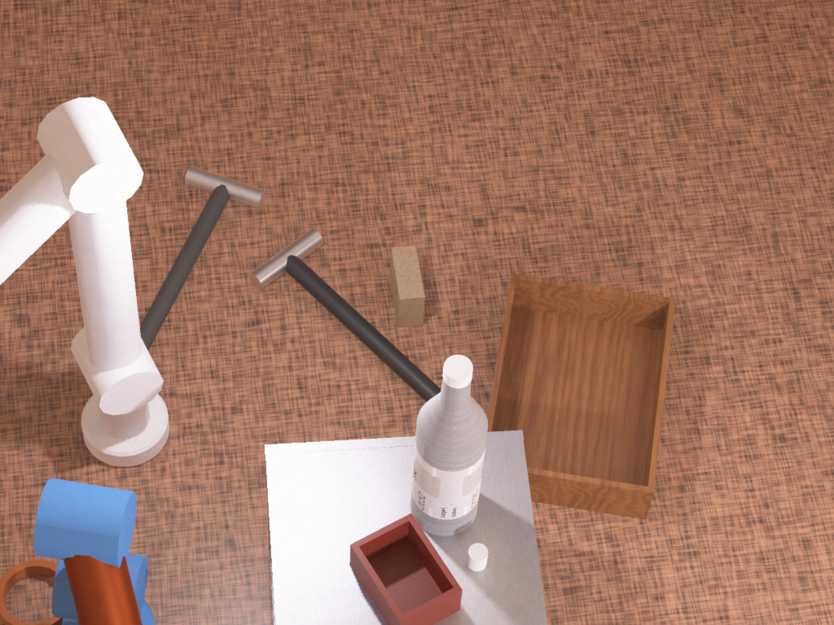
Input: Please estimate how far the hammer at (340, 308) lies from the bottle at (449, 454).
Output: 0.62 meters.
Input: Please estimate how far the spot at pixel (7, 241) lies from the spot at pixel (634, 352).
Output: 0.95 meters.
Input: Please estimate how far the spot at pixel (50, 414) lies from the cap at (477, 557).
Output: 0.68 meters.
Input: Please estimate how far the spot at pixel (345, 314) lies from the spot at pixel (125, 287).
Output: 0.46 meters.
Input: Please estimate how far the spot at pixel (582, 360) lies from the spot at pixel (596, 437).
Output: 0.12 meters.
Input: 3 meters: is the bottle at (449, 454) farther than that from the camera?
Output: No.
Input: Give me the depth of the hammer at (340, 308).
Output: 2.90 meters.
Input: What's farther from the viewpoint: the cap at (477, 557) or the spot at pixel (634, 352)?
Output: The spot at pixel (634, 352).
